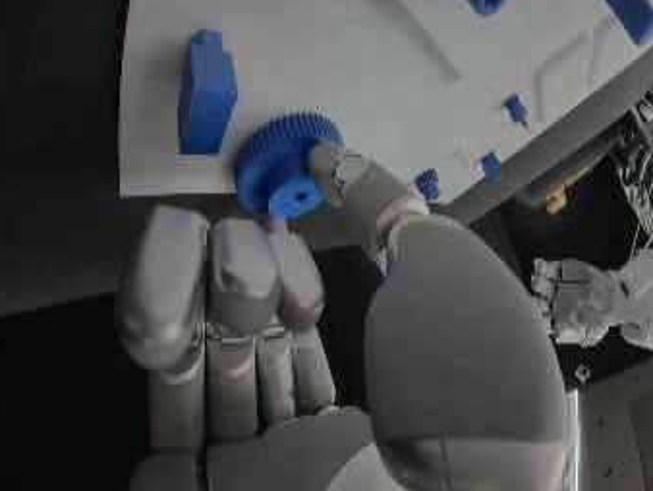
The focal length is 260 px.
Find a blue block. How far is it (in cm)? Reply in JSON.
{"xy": [209, 78], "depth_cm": 5.6}
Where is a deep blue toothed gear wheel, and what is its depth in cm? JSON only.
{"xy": [273, 174], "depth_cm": 12.5}
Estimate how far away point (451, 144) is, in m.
0.20
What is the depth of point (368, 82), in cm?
11.0
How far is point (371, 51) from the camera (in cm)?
9.4
